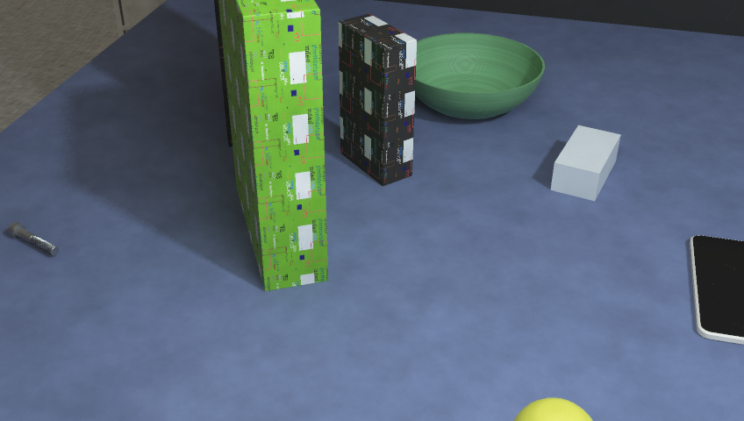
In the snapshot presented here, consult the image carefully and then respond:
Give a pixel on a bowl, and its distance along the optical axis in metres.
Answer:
(475,74), 1.225 metres

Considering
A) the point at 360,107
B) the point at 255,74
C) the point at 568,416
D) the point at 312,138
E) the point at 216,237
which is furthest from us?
the point at 360,107

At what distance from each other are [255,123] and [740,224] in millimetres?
544

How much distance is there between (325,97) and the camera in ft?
3.925

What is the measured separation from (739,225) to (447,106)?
0.368 metres

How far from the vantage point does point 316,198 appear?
0.809 metres

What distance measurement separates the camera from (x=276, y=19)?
27.72 inches

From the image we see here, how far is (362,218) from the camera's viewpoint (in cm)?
95.6

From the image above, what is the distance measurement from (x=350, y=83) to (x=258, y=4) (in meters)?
0.290

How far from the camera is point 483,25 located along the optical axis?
141.0cm

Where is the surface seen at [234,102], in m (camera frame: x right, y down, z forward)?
(-0.136, -0.107, 0.870)

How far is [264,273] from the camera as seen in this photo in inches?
33.05

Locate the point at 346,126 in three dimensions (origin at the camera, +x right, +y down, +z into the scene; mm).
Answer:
(-31, -99, 1038)

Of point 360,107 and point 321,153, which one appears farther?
point 360,107

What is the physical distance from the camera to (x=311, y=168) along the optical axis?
0.790 meters

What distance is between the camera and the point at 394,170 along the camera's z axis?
3.308ft

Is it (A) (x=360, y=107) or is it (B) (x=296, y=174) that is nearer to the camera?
(B) (x=296, y=174)

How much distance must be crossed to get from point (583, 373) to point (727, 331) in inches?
5.78
